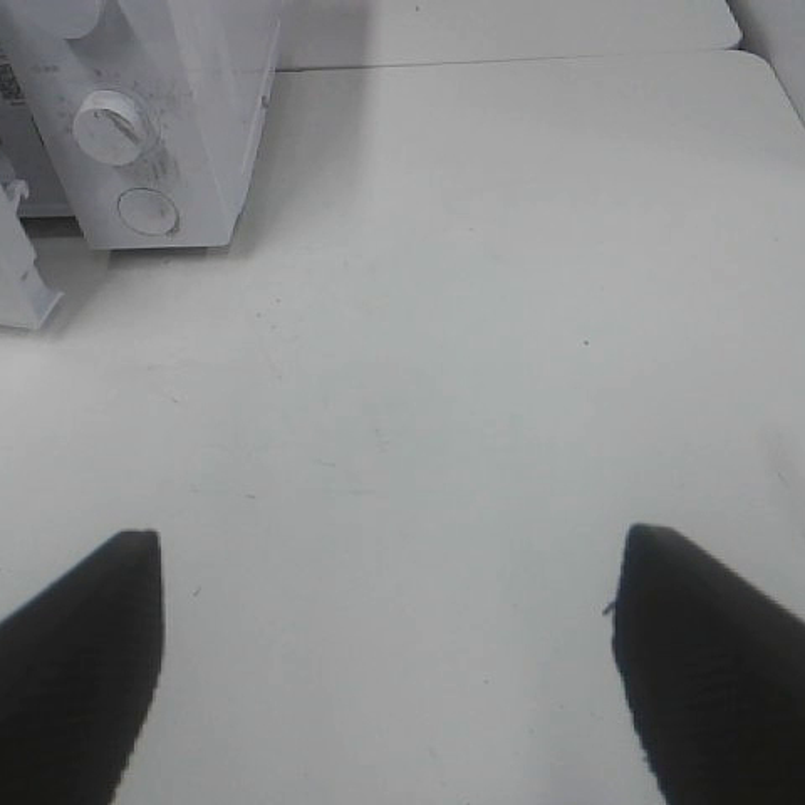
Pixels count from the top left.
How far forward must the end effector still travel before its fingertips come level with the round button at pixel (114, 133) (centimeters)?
37.2 centimeters
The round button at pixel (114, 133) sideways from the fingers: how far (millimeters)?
140 millimeters left
